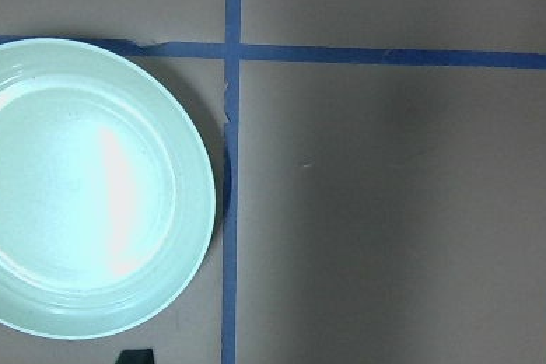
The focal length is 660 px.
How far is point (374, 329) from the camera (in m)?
0.47
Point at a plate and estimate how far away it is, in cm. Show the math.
Position in the image: (60, 184)
Endpoints: (60, 39), (60, 338)
Span in the image = 338 − 39 = 299 px
Real span ≈ 19.3 cm
Distance = focal length × real span ÷ span in the image = 660 × 19.3 ÷ 299 = 42.6 cm
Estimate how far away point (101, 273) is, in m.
0.45
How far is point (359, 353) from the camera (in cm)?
47.3
